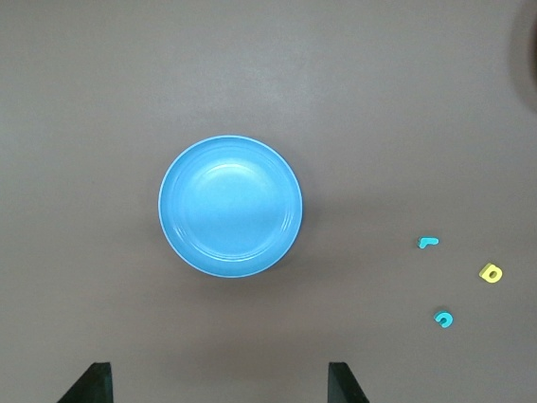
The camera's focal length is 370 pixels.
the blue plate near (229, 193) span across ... 19.6 cm
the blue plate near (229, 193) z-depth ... 51.3 cm
